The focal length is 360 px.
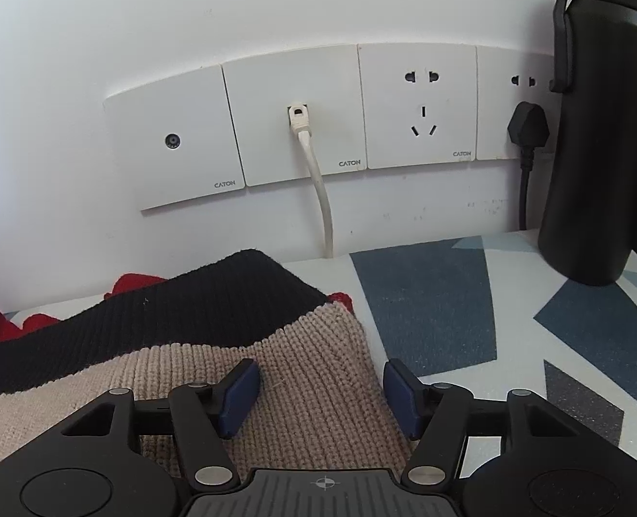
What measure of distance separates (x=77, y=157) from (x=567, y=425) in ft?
1.00

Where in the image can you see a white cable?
(323, 201)

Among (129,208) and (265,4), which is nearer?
(265,4)

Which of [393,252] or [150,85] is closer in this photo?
[150,85]

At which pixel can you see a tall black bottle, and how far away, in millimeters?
(603, 140), 167 millimeters

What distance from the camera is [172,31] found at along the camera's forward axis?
18.4cm

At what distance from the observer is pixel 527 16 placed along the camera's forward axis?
0.19 m

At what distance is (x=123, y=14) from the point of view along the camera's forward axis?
0.559 feet

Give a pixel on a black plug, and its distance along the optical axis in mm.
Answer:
(526, 130), 225 mm

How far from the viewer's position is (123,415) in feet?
0.24

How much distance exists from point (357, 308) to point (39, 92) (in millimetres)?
278

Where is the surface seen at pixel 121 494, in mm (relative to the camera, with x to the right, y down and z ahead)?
(-34, 39, 45)

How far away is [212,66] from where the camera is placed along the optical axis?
200 millimetres

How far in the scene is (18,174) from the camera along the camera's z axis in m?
0.21

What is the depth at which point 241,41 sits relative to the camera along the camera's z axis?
0.20 metres

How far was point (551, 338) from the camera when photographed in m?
0.18

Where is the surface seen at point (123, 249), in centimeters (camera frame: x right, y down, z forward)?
(-15.7, -0.9, 26.4)

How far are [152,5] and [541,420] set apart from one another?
277 mm

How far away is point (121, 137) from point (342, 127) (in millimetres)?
152
